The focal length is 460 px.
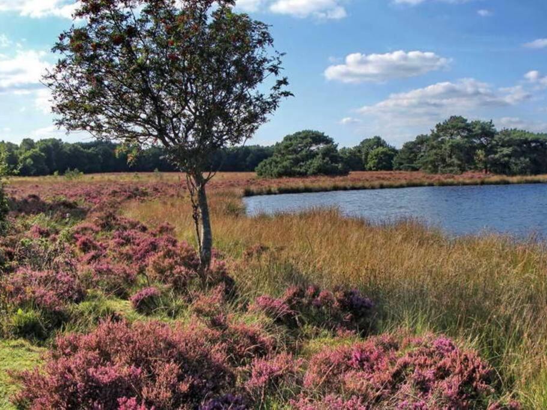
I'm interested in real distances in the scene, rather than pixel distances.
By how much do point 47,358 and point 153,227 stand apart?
8714 millimetres

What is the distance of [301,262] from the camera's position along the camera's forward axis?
7.67 meters

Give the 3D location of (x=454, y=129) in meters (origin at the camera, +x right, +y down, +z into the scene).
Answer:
(29.72, -12.34, 75.17)

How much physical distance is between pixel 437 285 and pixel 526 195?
1321 inches

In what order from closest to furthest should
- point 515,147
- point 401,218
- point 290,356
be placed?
1. point 290,356
2. point 401,218
3. point 515,147

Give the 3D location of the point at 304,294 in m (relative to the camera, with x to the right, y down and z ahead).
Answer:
(0.41, 1.16, 5.94)

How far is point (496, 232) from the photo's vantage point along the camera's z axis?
458 inches

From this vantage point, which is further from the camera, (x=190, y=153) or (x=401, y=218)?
(x=401, y=218)

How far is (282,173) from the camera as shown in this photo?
224 feet

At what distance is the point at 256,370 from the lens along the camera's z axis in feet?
11.7

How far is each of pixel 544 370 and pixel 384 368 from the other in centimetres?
141

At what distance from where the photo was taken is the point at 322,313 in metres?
5.60

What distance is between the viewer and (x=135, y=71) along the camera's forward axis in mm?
6103

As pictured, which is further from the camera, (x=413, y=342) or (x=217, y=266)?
(x=217, y=266)

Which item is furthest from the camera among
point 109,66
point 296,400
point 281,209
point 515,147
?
point 515,147

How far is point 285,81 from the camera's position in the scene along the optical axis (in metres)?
6.80

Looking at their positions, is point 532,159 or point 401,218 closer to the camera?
point 401,218

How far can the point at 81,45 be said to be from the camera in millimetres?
6010

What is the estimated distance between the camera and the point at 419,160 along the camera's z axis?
260ft

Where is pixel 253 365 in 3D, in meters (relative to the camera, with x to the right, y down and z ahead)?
(-0.17, 1.35, 3.83)

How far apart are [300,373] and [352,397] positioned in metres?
0.71

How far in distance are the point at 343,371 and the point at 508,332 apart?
227cm

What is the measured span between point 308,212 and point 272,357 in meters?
12.1
